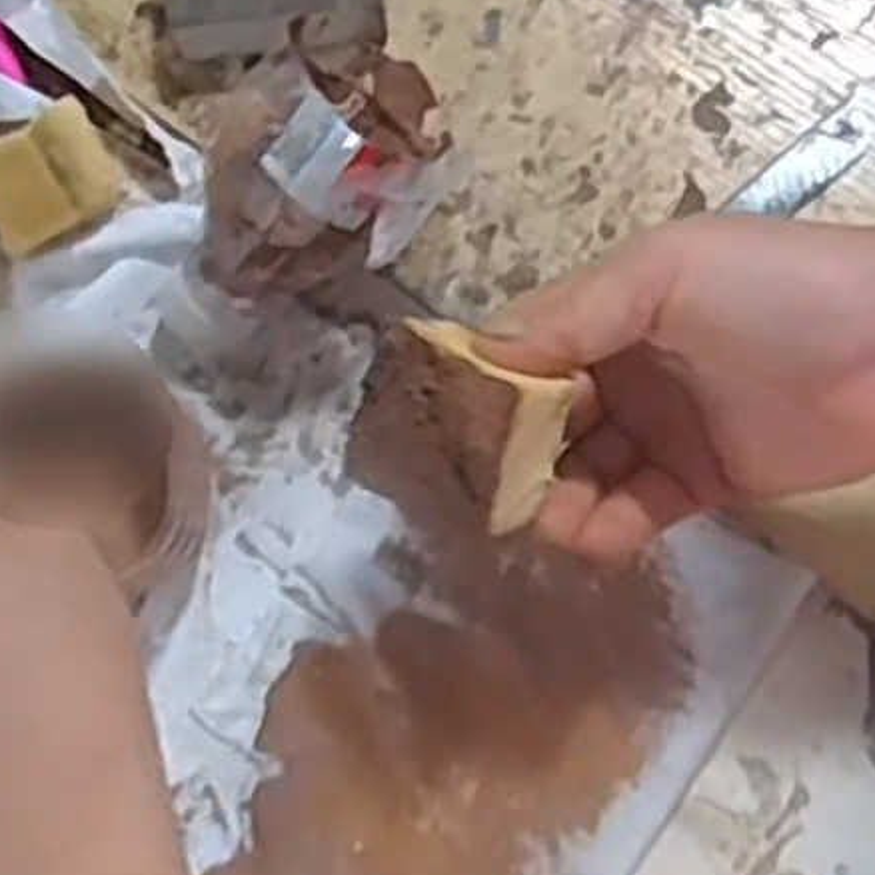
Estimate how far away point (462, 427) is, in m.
0.378
